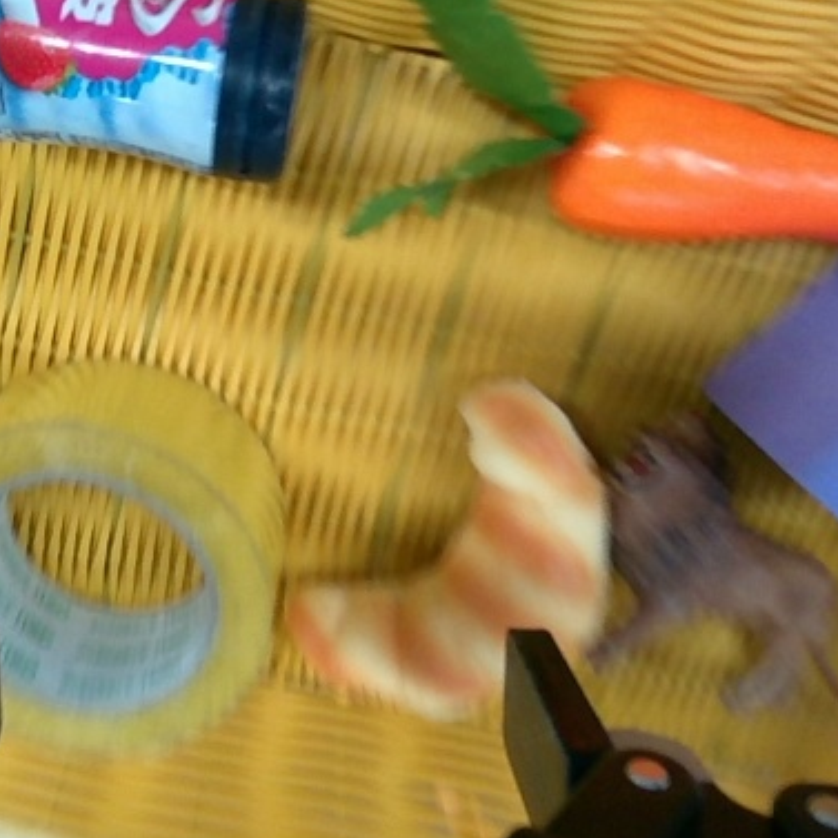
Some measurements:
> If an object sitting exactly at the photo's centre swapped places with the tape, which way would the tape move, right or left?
right
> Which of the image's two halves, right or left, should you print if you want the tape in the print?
left
